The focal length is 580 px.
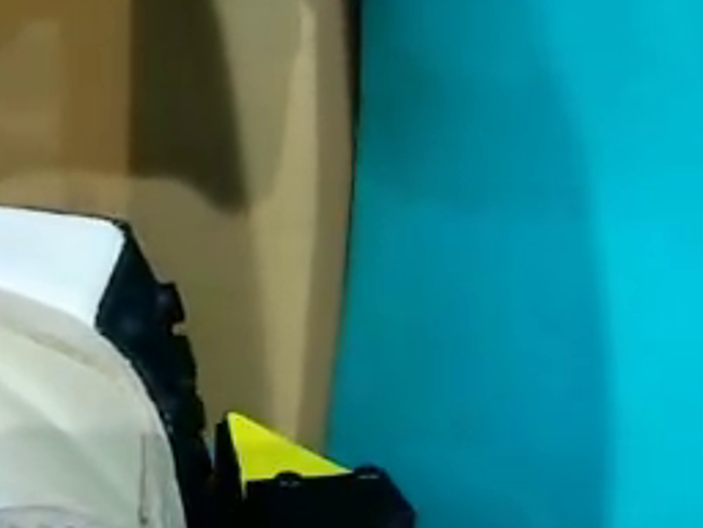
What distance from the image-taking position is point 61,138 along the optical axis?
132mm

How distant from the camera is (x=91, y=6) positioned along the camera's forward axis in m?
0.127

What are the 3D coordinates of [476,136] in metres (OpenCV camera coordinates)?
(0.027, -0.025, 0.118)

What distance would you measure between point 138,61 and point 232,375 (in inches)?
3.65

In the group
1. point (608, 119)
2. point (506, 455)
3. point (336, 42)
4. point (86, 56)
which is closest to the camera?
point (608, 119)

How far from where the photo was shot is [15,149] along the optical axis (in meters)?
0.127

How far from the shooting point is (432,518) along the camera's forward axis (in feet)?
0.425

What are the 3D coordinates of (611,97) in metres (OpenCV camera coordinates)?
(0.043, -0.024, 0.085)

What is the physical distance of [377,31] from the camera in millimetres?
151

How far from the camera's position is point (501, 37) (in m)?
0.108

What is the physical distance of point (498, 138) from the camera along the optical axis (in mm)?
112

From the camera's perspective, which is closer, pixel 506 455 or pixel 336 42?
pixel 506 455

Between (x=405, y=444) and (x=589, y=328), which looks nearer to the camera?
(x=589, y=328)

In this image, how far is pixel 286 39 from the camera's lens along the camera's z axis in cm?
15.2

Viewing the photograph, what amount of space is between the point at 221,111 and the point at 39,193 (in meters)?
0.053

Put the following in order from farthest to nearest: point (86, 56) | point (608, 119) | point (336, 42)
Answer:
point (336, 42)
point (86, 56)
point (608, 119)

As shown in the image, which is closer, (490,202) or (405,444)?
(490,202)

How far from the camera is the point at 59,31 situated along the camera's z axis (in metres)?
0.125

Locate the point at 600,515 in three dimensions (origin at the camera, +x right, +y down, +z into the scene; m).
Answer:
(0.044, 0.042, 0.085)

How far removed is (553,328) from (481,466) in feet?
0.113

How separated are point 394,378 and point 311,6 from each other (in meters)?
0.103

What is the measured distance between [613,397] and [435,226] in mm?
62

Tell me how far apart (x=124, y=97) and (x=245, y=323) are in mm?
72
